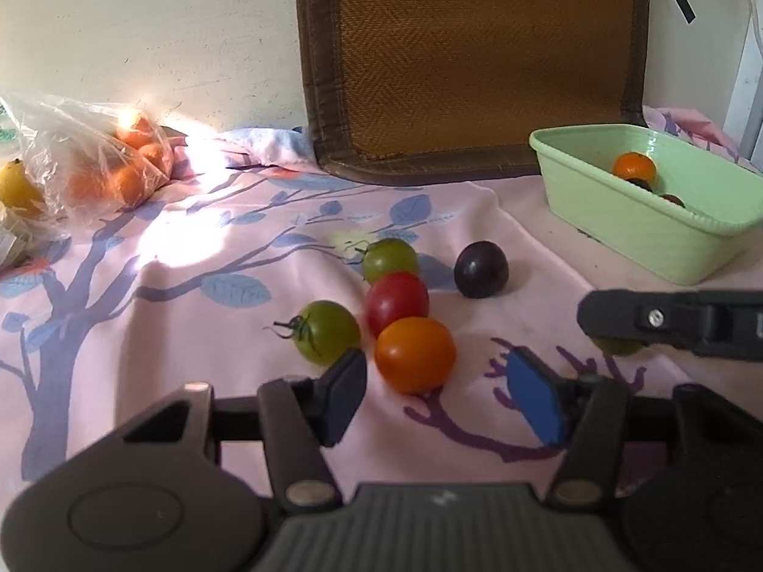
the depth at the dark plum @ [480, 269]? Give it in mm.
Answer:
Its depth is about 216 millimetres.
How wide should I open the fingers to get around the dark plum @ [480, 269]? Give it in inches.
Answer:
Probably around 1.1 inches.
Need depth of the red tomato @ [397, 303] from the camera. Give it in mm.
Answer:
Roughly 181 millimetres.
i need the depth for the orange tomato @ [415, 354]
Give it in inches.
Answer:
Its depth is about 6.4 inches.
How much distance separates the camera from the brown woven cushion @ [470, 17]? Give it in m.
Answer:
The camera is 0.368 metres from the brown woven cushion @ [470, 17].
